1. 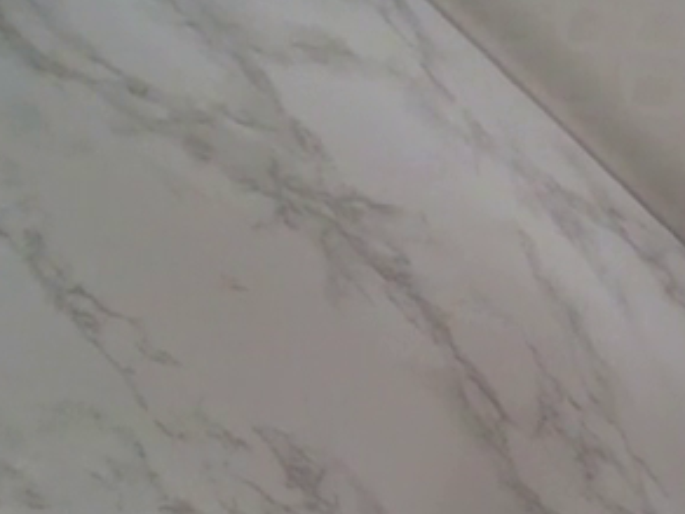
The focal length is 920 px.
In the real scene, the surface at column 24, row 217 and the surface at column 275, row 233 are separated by 115mm, point to point.
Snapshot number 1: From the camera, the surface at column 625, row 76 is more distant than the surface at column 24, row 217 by 232mm.
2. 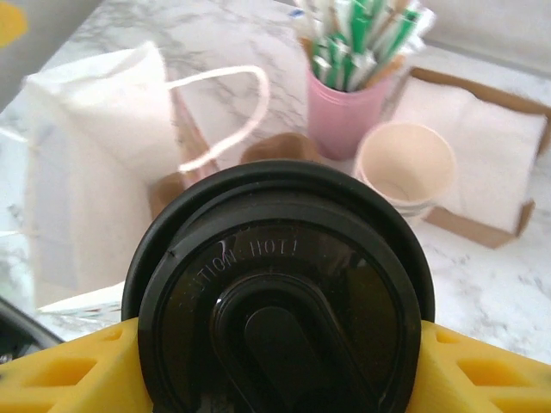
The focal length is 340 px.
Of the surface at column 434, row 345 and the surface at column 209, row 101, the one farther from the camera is the surface at column 209, row 101.
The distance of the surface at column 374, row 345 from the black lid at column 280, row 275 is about 29mm.
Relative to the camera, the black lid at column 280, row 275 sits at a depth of 79mm.
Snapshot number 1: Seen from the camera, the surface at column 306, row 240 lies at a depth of 456mm.
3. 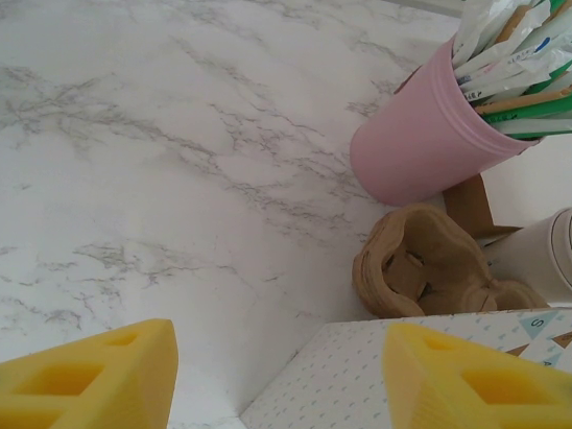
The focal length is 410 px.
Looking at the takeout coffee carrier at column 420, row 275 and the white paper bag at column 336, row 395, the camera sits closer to the white paper bag.
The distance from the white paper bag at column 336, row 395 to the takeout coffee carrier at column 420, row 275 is 178mm.
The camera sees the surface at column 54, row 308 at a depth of 304mm.
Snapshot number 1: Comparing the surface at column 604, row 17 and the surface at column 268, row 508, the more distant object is the surface at column 604, row 17.
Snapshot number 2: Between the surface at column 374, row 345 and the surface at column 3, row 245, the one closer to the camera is the surface at column 374, row 345.
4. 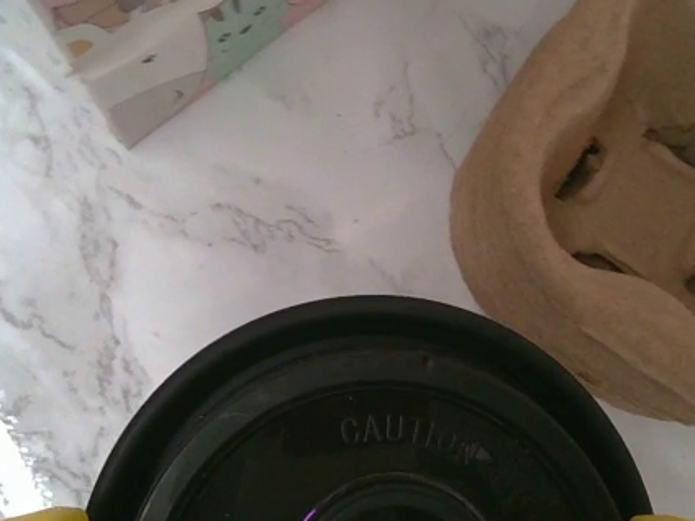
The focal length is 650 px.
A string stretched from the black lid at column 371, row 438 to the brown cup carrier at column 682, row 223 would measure 140mm.
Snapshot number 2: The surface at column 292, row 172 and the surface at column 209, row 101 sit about 555mm from each other.
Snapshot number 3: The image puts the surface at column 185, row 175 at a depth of 370mm.
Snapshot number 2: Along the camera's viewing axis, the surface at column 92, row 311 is 235mm out.
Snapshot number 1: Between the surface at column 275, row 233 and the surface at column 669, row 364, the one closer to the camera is the surface at column 275, row 233.
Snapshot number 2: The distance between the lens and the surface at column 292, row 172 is 88mm.
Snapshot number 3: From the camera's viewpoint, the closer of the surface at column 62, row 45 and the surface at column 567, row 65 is the surface at column 567, row 65.
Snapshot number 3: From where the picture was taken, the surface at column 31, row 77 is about 348mm away.
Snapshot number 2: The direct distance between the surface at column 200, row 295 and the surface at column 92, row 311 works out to 194mm.
